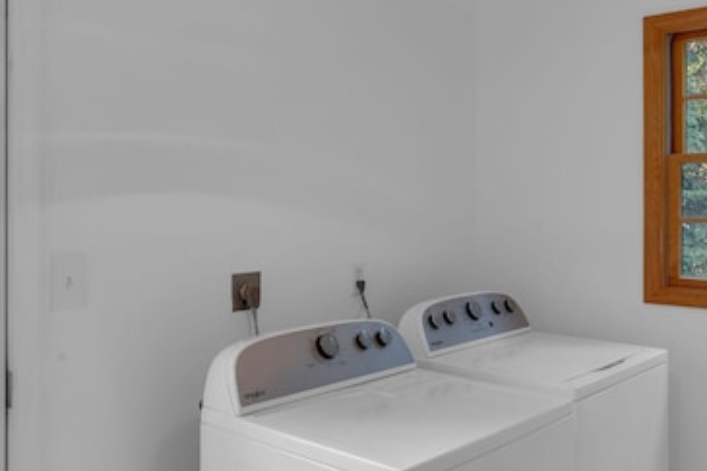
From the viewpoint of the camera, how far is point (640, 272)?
2667 millimetres

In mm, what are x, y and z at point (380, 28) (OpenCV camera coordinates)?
(100, -775, 2636)

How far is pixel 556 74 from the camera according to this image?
2.85 metres

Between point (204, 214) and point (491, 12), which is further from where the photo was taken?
point (491, 12)

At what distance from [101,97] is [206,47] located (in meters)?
0.38

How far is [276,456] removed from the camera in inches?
64.7

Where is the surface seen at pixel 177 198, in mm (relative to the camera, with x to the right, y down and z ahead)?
(-499, -105, 1991)

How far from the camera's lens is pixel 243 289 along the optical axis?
85.1 inches

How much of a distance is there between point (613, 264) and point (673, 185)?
360mm

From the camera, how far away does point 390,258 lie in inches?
106

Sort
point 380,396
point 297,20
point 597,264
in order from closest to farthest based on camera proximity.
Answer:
1. point 380,396
2. point 297,20
3. point 597,264

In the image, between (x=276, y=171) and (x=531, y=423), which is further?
(x=276, y=171)

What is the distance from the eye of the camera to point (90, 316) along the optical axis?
182 cm

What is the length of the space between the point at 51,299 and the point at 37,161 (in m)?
0.34

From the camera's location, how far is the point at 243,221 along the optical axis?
2168mm

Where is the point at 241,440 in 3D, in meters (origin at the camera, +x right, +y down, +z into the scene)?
(-0.27, 0.49, 1.73)

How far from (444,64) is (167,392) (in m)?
1.72

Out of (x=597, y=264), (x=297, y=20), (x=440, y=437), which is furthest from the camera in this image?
(x=597, y=264)

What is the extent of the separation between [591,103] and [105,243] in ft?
6.19

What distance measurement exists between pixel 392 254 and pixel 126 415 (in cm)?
117

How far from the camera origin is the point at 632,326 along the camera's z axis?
8.84ft

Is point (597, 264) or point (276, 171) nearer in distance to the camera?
point (276, 171)

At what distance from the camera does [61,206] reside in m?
1.75
